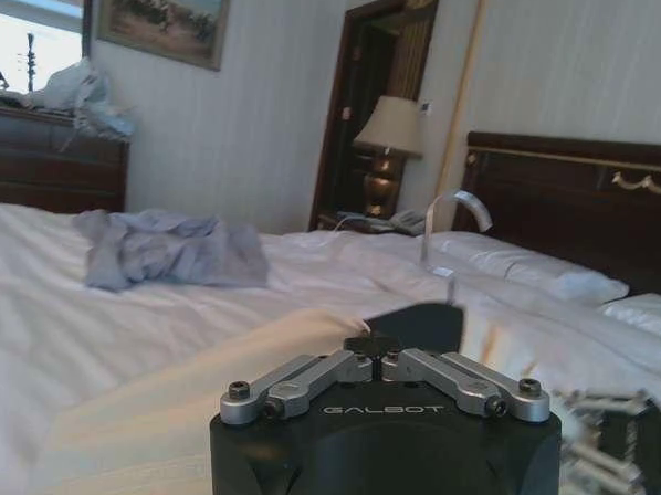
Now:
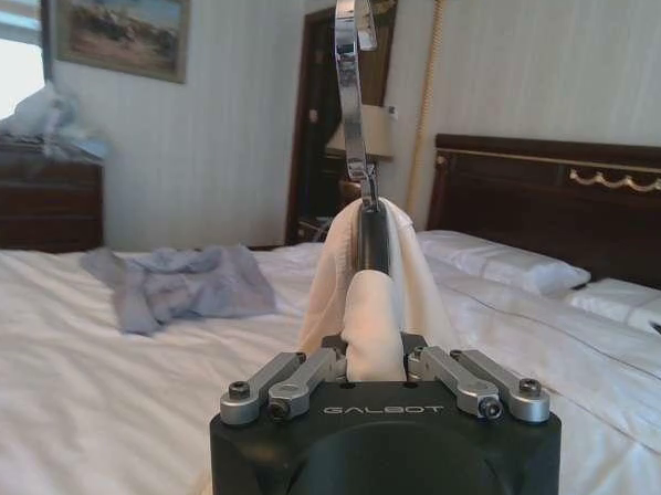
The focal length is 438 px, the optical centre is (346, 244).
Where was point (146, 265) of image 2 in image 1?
[131, 224]
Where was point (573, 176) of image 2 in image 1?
[616, 179]
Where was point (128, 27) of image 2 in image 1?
[169, 11]
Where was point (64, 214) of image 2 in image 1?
[87, 189]
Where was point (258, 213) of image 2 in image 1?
[282, 208]
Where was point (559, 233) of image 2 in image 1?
[597, 242]
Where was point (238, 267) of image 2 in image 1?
[233, 239]
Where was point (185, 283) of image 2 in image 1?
[165, 243]
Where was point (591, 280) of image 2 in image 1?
[630, 294]
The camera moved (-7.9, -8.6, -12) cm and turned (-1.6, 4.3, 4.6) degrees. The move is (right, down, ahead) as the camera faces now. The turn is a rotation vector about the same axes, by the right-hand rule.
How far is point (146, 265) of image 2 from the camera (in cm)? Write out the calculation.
Match in image 1: (131, 224)
Lens distortion: small
Corrected for the turn = (131, 224) rotated by (1.6, -4.3, -4.6) degrees = (87, 230)
Shift in x = 87 − 146 = -59 px
Pixels from centre = 87 − 346 = -259 px
Depth = (focal length × move right − pixels from centre × move ahead) / shift = (438 × (-7.9) − (-259) × (-12)) / (-59) = (-3460.2 − 3108) / (-59) = -6568.2 / (-59) = 111.3 cm
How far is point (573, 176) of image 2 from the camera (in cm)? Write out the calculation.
Match in image 1: (616, 179)
Lens distortion: small
Corrected for the turn = (616, 179) rotated by (1.6, -4.3, -4.6) degrees = (568, 150)
Shift in y = 150 − 176 = -26 px
Pixels from centre = 150 − 244 = -94 px
Depth = (focal length × move down − pixels from centre × move ahead) / shift = (438 × (-8.6) − (-94) × (-12)) / (-26) = (-3766.8 − 1128) / (-26) = -4894.8 / (-26) = 188.3 cm
